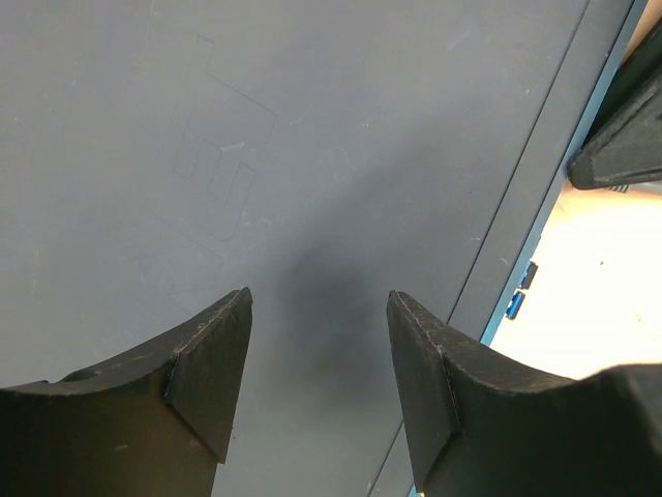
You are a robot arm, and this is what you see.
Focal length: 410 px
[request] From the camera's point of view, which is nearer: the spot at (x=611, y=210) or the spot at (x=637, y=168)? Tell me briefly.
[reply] The spot at (x=637, y=168) sits closer.
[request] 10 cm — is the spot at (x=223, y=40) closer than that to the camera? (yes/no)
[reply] no
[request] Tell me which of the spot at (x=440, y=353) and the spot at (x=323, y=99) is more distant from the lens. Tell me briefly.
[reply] The spot at (x=323, y=99) lies farther out.
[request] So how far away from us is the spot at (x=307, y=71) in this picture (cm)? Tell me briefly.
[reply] Looks like 17.6 cm.
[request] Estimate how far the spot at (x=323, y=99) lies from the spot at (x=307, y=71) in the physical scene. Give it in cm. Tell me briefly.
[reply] ~1.4 cm
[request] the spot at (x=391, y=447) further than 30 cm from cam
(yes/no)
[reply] no
